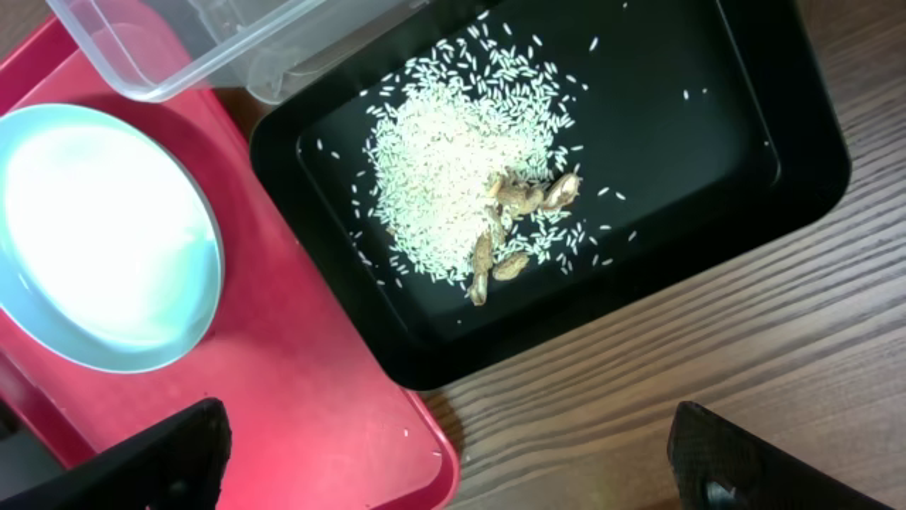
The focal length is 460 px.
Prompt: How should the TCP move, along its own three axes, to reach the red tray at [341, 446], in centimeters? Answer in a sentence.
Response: It's 8.4 centimetres to the left, 21.3 centimetres down and 18.9 centimetres forward in the gripper's frame.

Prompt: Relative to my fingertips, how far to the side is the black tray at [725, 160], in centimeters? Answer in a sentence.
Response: The sideways correction needed to align the end effector with the black tray at [725, 160] is 15.7 centimetres to the right.

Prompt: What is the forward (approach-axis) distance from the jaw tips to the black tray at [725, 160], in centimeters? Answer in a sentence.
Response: Only counting the approach direction, the black tray at [725, 160] is forward of the fingertip plane by 18.9 centimetres.

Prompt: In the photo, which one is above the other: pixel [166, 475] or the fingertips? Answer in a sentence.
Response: The fingertips appear above pixel [166, 475] in the photo.

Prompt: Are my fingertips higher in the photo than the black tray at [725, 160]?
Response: No.

